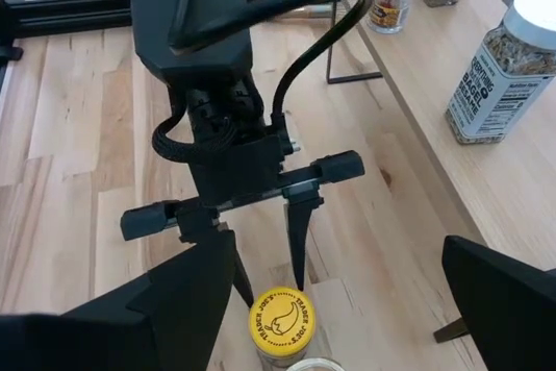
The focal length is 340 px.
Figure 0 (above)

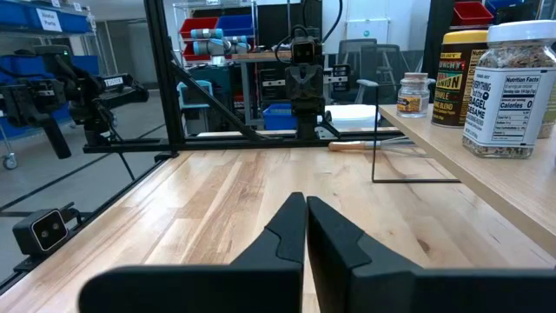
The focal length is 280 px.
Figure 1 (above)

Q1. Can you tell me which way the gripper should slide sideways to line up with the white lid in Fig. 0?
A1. right

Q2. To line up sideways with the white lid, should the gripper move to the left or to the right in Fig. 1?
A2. right

